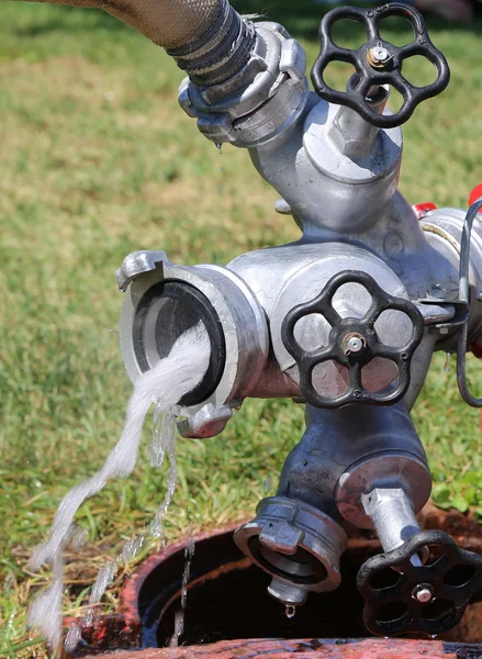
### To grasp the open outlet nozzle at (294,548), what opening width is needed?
~8.4 centimetres

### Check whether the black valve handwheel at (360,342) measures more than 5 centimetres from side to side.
yep

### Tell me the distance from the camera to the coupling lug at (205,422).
~110.0 centimetres

